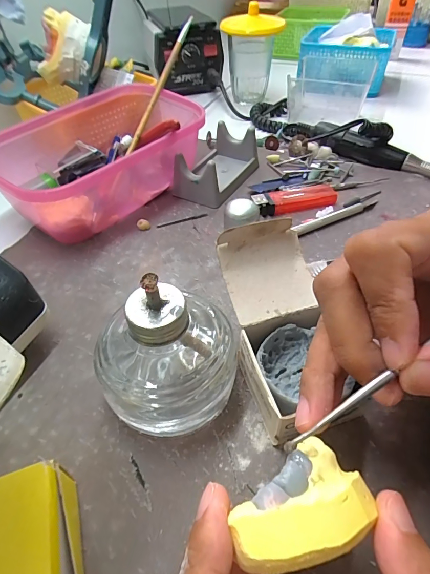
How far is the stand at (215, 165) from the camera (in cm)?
35.1
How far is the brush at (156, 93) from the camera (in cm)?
35.8
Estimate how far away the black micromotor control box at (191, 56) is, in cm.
55.2
